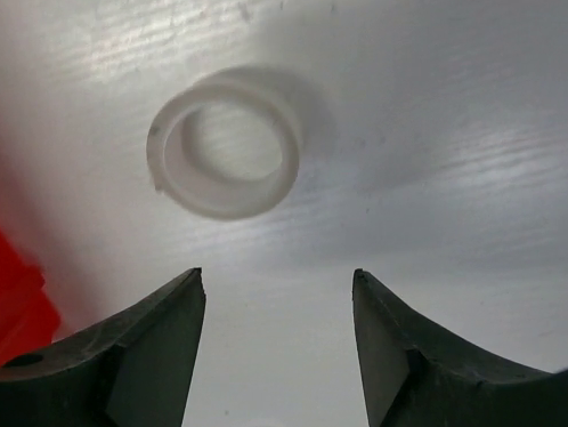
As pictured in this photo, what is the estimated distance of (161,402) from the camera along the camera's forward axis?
103mm

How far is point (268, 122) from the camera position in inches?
6.23

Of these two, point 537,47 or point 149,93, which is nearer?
point 537,47

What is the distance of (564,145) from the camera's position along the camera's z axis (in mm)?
152

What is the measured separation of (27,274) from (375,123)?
0.163 meters

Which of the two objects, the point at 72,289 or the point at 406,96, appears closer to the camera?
the point at 406,96

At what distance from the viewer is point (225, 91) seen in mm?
152

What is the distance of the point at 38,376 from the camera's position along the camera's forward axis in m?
0.062

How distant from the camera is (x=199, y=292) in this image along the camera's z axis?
141mm

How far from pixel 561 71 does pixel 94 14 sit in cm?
15.4

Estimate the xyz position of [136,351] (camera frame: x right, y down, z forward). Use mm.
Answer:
(-29, 27, 88)

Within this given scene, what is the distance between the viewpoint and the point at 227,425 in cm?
25.1

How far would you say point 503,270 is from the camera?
0.589 ft

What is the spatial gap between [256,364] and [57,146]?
0.135 m

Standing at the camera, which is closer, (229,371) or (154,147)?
(154,147)

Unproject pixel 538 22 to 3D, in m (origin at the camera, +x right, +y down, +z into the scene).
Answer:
(0.078, -0.059, 0.136)

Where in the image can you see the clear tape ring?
(224, 142)

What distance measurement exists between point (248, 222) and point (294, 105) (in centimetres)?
5.2
